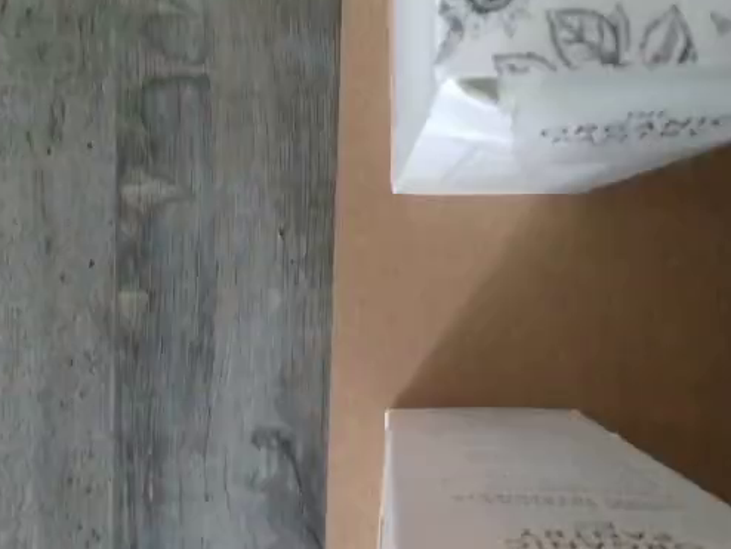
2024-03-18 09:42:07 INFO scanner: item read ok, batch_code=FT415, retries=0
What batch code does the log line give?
The batch code in the log line is FT415.
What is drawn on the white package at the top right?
Dark line drawings of leaves
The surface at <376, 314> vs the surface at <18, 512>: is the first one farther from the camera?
Nope
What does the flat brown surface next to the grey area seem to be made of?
It seems to be made of cardboard or a similar brown board.
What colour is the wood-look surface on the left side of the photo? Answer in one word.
Grey
